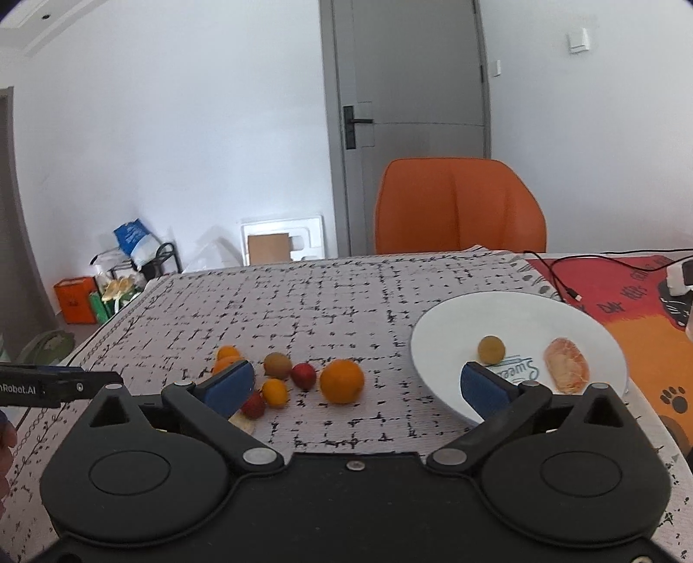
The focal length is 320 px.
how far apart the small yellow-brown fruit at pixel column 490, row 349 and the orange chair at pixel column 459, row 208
24.4 inches
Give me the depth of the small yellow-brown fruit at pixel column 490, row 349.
10.9 inches
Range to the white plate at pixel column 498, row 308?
13.2 inches
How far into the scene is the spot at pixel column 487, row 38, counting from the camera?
50.2 inches
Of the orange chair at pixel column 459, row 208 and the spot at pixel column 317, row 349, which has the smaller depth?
the spot at pixel column 317, row 349
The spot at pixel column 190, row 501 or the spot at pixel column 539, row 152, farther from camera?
the spot at pixel column 539, row 152
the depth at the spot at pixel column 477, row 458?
2.2 inches
